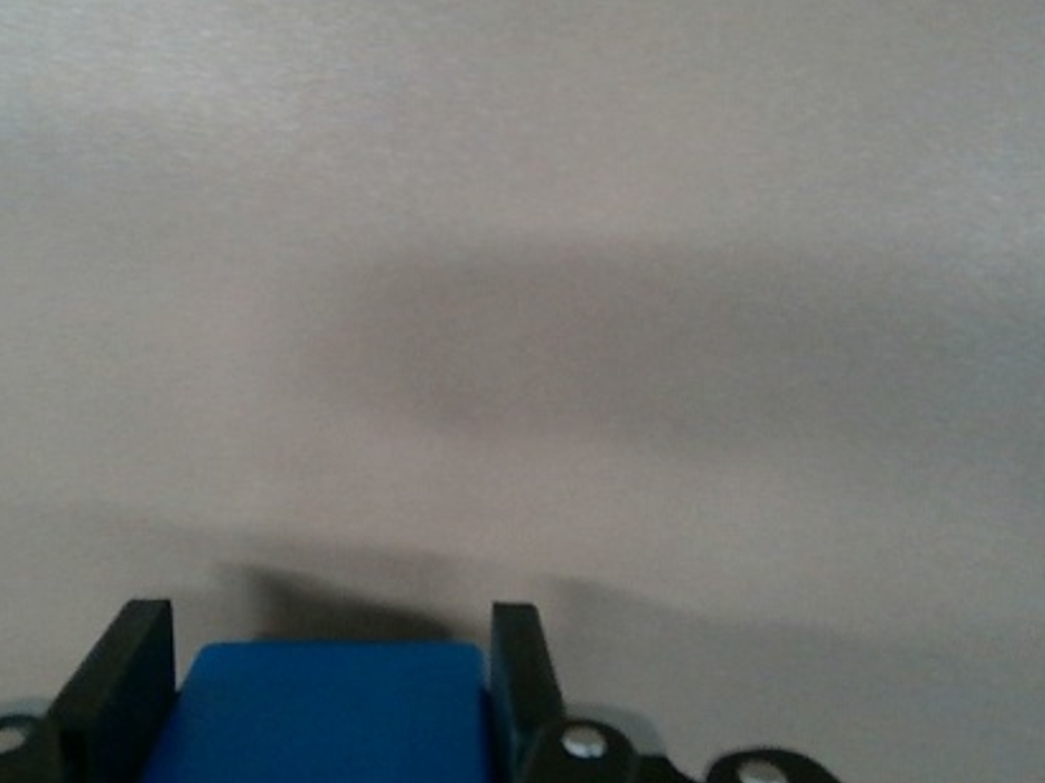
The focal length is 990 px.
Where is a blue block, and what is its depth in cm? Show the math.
Location: (319, 771)
Endpoints: (146, 774), (489, 774)
Size in pixels = 489 - 146 = 343 px
Real size ≈ 4.5 cm
Depth = focal length * real size / size in pixels = 990 * 4.5 / 343 = 13.0 cm
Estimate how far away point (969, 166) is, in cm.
15.5
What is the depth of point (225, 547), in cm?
17.6
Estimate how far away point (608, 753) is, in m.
0.112
